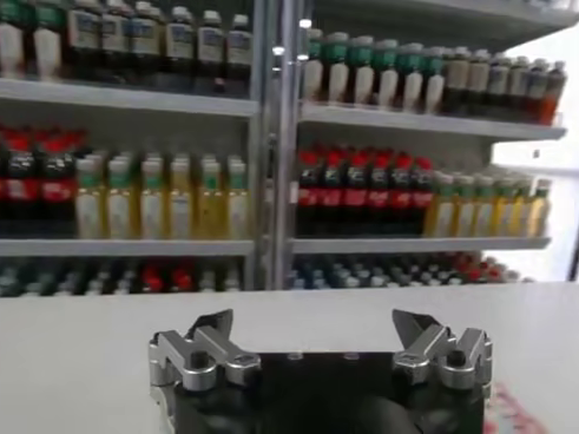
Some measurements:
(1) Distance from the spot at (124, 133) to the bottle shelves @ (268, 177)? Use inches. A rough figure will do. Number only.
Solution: 22
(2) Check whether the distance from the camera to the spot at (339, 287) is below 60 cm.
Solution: no
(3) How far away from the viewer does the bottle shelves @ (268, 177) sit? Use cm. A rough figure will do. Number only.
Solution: 94
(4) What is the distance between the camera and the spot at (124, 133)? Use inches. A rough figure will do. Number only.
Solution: 48
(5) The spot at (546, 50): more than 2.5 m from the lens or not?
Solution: no
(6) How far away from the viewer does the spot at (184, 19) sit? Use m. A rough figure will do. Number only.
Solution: 0.93
